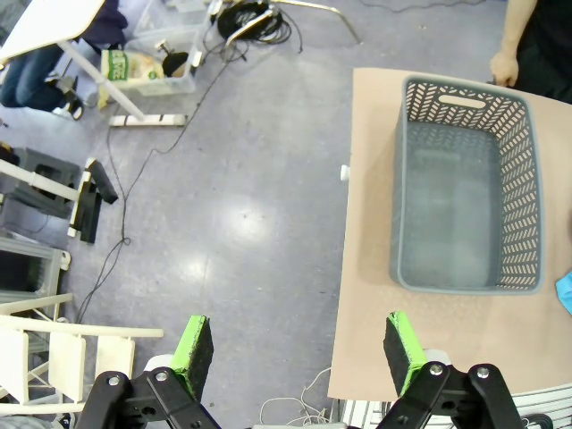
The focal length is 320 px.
checking depth order, the spot at pixel 498,255 or the spot at pixel 72,230 nearer the camera?

The spot at pixel 498,255.

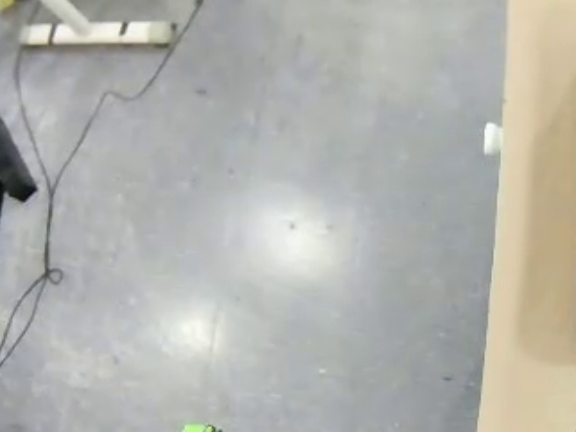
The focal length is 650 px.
checking depth order, the spot at pixel 523,235 or the spot at pixel 52,407 nearer the camera?

The spot at pixel 523,235.

